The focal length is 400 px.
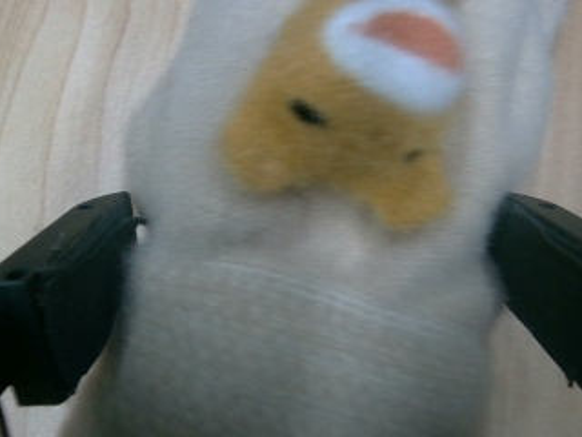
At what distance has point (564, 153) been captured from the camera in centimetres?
11.0

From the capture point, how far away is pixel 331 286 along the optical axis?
0.061 meters

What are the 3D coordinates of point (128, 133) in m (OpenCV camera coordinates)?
(-0.047, -0.024, 0.112)

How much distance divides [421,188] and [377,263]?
0.52 inches

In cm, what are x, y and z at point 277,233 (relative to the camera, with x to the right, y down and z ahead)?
(-0.2, 0.2, 6.2)

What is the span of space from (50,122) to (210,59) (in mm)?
72

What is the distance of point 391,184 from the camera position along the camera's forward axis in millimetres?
60

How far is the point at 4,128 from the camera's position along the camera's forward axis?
11.3cm

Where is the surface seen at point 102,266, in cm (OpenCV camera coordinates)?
(-3.2, 0.8, 6.6)

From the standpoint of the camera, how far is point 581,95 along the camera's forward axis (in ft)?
0.375

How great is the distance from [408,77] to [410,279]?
0.030 metres

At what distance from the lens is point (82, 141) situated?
112 millimetres

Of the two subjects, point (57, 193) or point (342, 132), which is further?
point (57, 193)

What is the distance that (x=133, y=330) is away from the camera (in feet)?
0.198

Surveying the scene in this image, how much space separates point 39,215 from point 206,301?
74mm

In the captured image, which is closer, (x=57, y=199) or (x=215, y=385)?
(x=215, y=385)

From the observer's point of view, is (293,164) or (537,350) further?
(537,350)

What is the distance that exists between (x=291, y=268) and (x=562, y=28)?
12.0 cm

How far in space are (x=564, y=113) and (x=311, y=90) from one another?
9.7cm

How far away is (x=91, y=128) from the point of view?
11.2cm

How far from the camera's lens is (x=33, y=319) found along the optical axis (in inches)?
2.19
